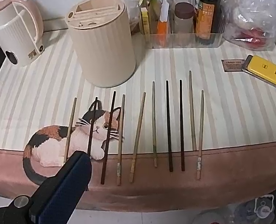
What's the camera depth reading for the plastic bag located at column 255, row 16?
Approximately 53.2 cm.
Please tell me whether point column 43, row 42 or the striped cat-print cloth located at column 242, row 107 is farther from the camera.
Farther: point column 43, row 42
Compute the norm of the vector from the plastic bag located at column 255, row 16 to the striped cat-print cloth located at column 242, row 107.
Roughly 26.7 cm in a straight line.
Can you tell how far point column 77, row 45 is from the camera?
Roughly 50.7 cm from the viewpoint.
